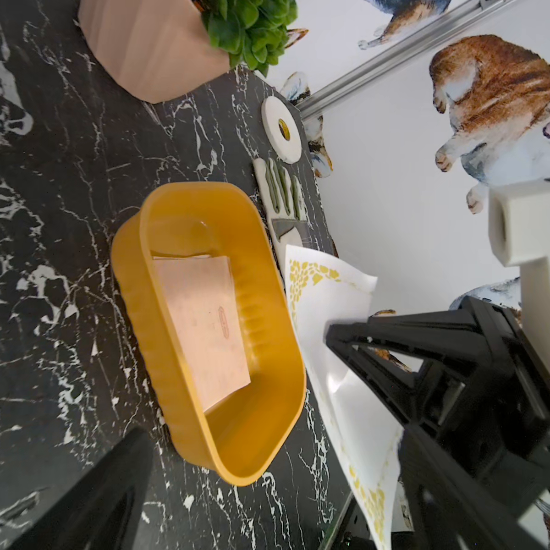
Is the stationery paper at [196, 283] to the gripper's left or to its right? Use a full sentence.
From the hand's current position, the stationery paper at [196, 283] is to the left.

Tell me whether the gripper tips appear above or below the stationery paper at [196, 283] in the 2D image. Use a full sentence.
In the 2D image, the gripper tips are below the stationery paper at [196, 283].

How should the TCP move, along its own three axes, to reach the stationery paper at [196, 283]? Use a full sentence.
Measured from the fingertips in the end effector's frame, the stationery paper at [196, 283] lies 0.079 m to the left, 0.060 m down and 0.201 m forward.

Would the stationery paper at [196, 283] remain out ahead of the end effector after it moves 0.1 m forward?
yep

